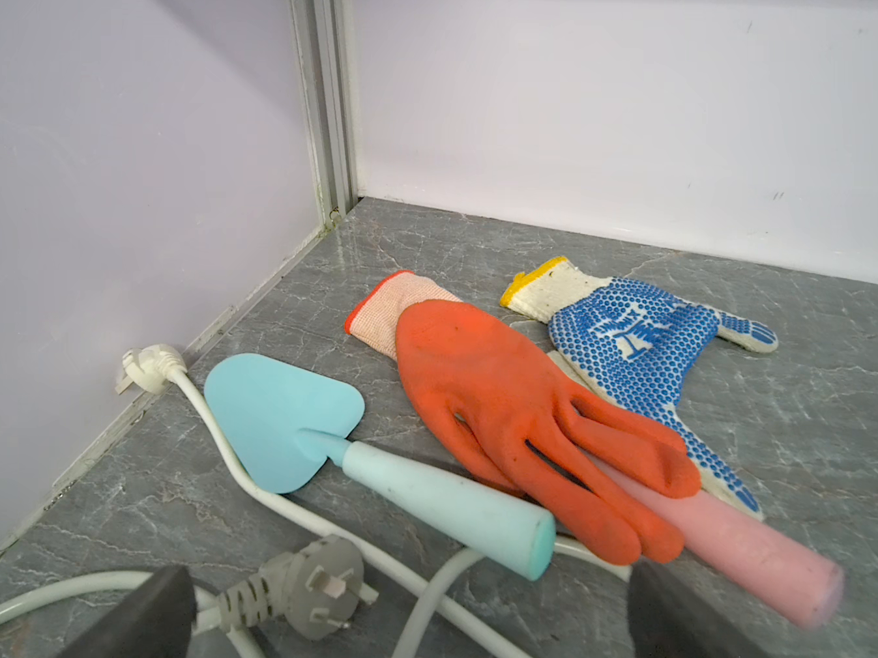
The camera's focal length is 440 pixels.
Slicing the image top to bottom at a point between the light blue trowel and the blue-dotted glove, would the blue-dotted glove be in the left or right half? right
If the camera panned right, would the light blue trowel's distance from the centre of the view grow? yes
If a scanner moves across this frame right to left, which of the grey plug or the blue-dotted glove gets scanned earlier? the blue-dotted glove
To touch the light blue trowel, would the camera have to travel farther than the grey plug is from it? yes
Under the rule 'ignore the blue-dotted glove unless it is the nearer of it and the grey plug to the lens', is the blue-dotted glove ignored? yes
